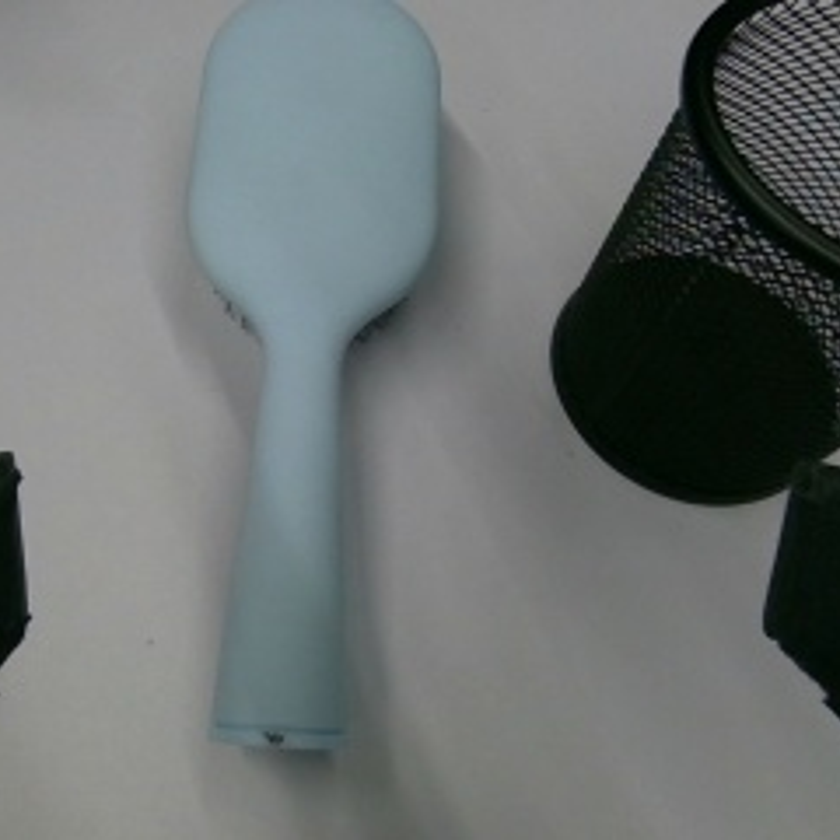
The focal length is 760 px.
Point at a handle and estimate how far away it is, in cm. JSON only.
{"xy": [278, 684], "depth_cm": 15.9}
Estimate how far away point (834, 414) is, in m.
0.169
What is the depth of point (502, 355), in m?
0.232
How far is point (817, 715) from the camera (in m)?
0.188
